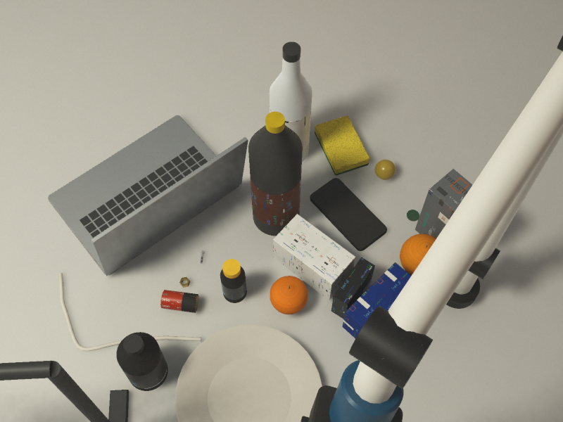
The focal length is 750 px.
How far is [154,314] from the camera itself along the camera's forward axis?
1.32 m

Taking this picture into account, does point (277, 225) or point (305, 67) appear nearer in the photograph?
point (277, 225)

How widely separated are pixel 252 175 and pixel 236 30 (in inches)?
20.19

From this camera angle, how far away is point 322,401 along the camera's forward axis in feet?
2.63

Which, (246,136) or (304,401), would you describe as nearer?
(304,401)

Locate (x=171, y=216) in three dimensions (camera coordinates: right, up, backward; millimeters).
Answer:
(-194, -9, -1316)

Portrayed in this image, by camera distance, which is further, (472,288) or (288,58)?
(472,288)

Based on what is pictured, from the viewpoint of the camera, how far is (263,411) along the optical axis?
48.62 inches

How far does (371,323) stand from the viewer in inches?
26.74

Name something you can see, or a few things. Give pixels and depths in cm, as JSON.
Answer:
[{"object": "phone", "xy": [348, 214], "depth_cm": 140.7}, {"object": "battery", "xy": [179, 301], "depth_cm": 129.7}, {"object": "bottle", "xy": [275, 174], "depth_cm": 120.0}]

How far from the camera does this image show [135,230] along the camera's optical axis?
1.25m

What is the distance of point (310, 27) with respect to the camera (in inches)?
64.47

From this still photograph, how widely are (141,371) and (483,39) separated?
101.4cm

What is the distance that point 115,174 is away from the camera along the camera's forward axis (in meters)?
1.44

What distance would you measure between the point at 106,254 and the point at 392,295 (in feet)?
1.59

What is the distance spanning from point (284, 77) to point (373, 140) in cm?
30.2

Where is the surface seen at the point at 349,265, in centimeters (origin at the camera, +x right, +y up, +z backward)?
(11.7, -9.4, -129.1)

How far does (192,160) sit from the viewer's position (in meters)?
1.46
